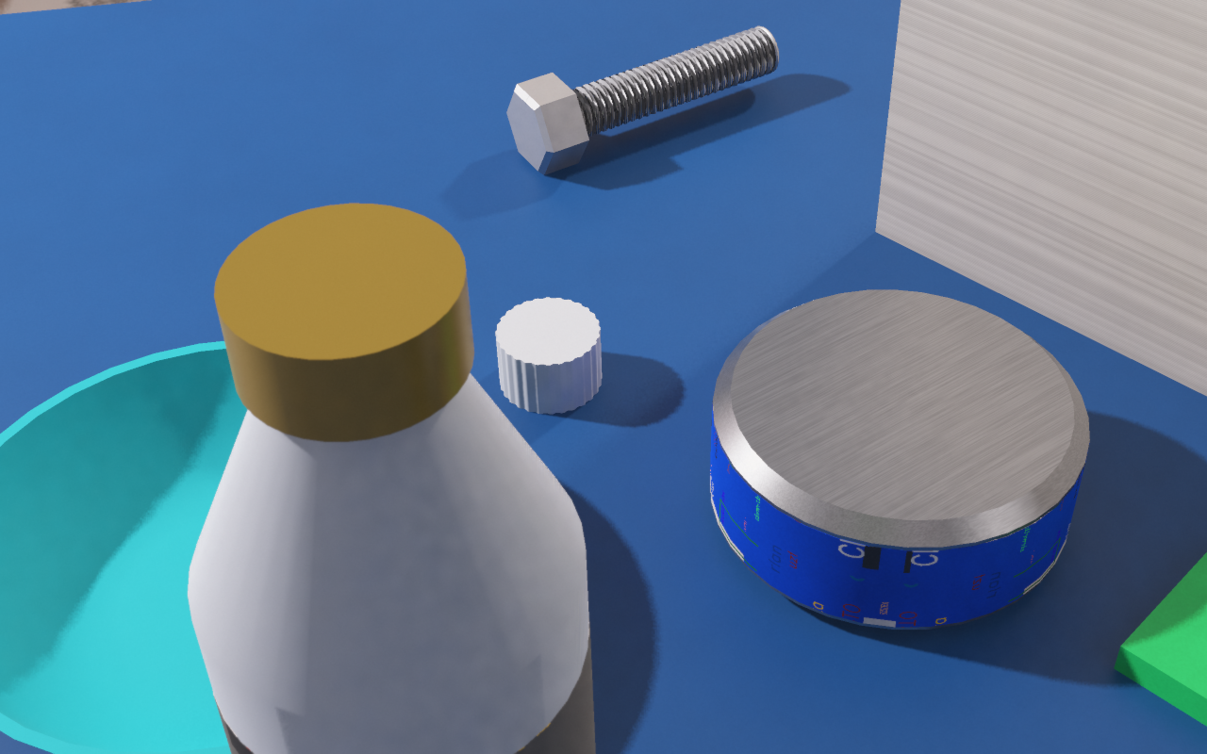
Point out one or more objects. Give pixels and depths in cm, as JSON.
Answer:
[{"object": "can", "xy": [896, 458], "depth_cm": 35.2}, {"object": "bottle", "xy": [381, 514], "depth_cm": 19.8}]

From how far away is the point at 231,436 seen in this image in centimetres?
39.8

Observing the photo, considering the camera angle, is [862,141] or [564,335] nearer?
[564,335]

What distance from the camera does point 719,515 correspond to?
377 millimetres

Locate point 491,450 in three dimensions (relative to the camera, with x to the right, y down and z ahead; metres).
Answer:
(-0.014, 0.009, 0.208)

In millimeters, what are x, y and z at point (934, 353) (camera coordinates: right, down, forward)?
(77, -5, 378)

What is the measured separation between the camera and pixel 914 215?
0.457 m

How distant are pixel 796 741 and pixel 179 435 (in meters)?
0.167

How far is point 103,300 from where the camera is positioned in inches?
17.94

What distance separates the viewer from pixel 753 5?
0.571 metres

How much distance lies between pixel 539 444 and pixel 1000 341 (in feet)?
0.380

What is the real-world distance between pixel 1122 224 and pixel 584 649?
23.3cm

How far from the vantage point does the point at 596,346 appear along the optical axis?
0.412 meters

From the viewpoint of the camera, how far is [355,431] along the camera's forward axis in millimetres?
190

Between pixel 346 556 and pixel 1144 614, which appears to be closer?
pixel 346 556

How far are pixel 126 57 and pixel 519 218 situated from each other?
0.555ft

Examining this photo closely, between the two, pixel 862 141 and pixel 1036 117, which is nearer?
pixel 1036 117

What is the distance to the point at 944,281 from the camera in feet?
1.487
